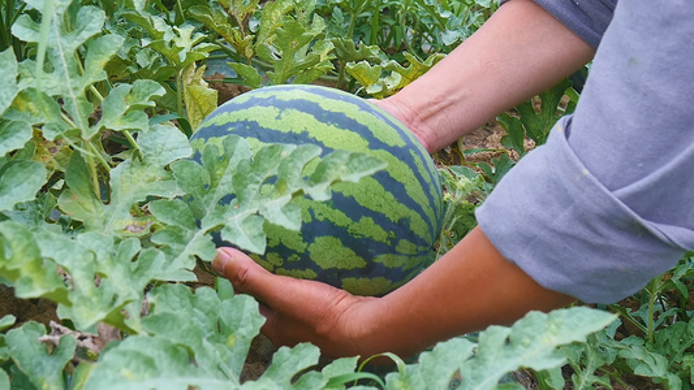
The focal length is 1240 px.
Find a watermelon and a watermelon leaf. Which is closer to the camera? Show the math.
Watermelon: at (356, 212), depth ≈ 118.5 cm
Watermelon leaf: at (249, 193), depth ≈ 103.7 cm
Comparison: 103.7 < 118.5
Answer: watermelon leaf
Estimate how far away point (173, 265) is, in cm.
99.9
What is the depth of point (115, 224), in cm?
111.1
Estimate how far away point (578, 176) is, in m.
1.000
